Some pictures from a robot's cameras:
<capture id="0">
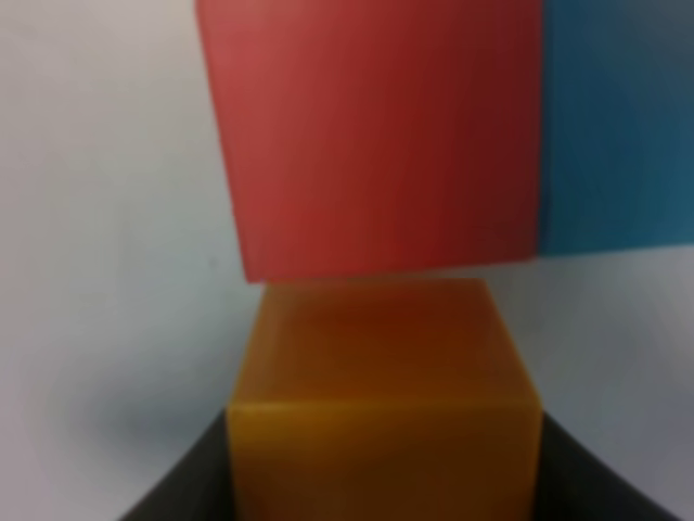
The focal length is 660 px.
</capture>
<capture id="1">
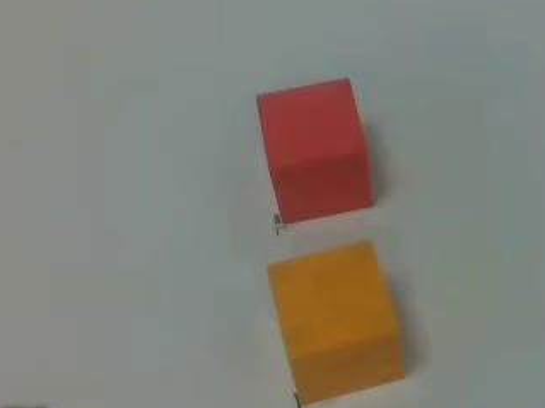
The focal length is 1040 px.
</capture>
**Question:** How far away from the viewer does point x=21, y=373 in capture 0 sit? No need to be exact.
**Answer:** Estimated at 0.15 metres.

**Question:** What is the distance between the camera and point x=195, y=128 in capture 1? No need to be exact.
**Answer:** 0.50 metres from the camera.

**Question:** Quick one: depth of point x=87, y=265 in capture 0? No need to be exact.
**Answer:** Somewhere near 0.14 metres.

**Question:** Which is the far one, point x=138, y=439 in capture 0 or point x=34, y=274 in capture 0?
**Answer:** Point x=34, y=274 in capture 0 is the farther one.

